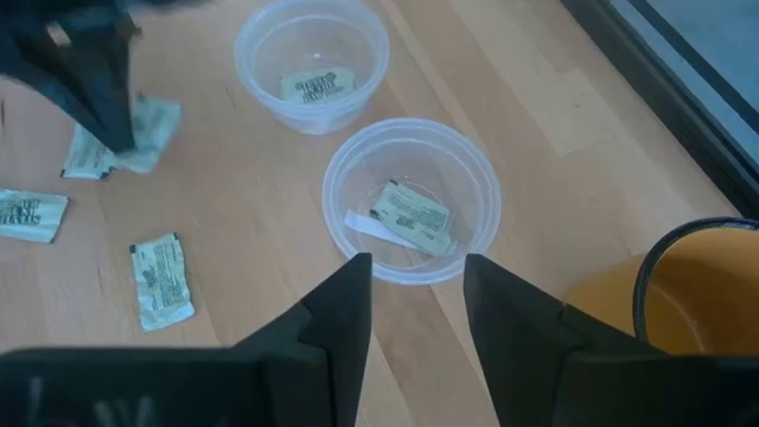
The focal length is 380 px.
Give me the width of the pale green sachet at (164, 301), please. 3.0 cm.
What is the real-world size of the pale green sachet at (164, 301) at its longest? 5.9 cm.
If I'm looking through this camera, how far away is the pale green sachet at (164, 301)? 24.6 cm.
